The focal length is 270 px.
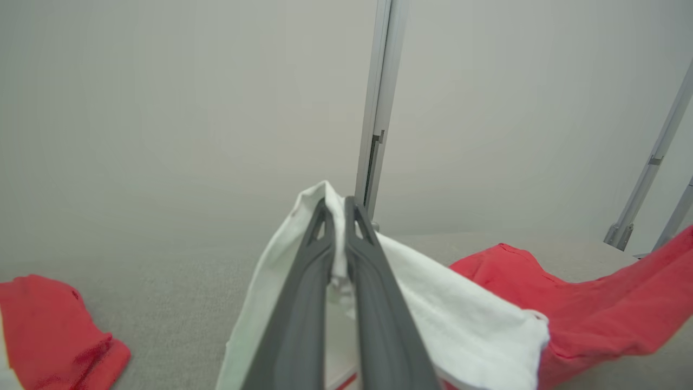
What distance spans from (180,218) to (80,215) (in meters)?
0.212

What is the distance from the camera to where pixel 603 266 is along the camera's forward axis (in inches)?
16.87

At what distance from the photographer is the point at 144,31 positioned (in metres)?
0.479

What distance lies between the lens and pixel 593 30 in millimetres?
678

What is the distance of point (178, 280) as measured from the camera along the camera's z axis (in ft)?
1.030

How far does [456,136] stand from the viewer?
0.714 meters

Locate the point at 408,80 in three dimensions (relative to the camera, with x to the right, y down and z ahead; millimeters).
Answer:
(150, -256, 629)

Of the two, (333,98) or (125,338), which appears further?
(333,98)

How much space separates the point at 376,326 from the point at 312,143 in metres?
0.596

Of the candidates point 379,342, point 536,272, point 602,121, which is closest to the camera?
point 379,342

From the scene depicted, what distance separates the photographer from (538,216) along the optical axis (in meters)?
0.903

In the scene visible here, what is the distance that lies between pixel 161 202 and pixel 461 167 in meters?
0.779

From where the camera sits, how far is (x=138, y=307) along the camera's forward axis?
0.268 metres

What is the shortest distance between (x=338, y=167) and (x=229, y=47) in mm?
349

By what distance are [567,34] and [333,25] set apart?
0.626m

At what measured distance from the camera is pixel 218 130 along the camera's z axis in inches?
22.67

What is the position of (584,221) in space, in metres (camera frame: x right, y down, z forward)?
(0.908, 0.129, 0.971)

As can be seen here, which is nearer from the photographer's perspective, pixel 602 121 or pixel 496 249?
pixel 496 249

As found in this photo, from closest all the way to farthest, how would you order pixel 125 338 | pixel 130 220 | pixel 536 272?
pixel 125 338
pixel 536 272
pixel 130 220

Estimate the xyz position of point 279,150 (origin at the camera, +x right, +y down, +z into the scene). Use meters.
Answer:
(-0.155, -0.087, 0.622)

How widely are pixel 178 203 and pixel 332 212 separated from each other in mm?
654

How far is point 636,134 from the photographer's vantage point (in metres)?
0.859

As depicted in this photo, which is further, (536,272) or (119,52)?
(119,52)
